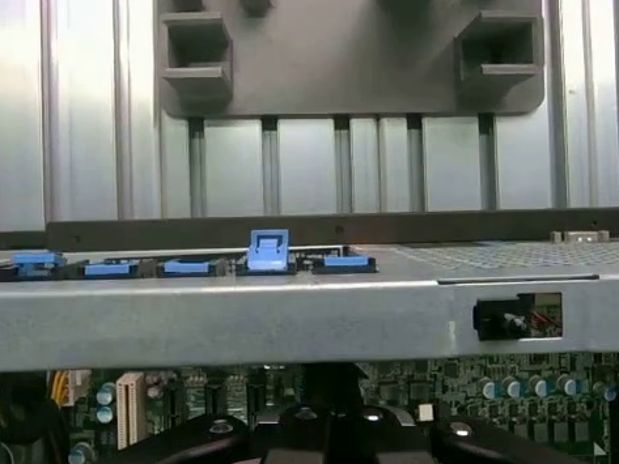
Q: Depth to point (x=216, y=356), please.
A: 11.0 cm
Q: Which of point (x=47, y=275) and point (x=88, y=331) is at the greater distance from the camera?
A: Point (x=47, y=275)
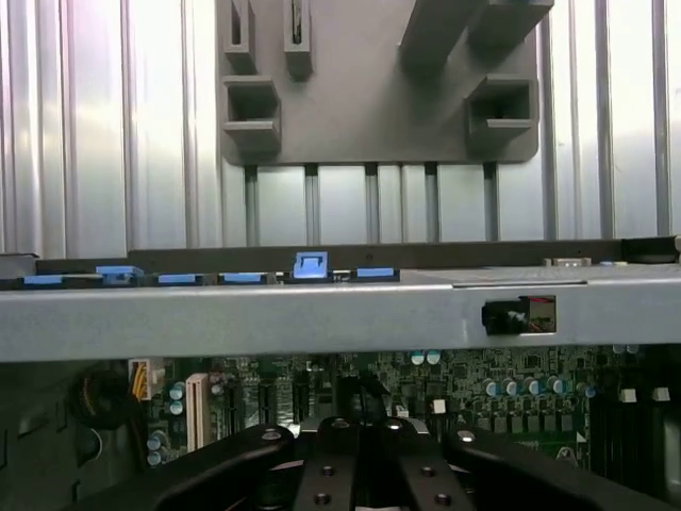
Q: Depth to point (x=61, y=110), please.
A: 27.1 cm
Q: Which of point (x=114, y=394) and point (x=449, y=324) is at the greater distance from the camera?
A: Point (x=114, y=394)
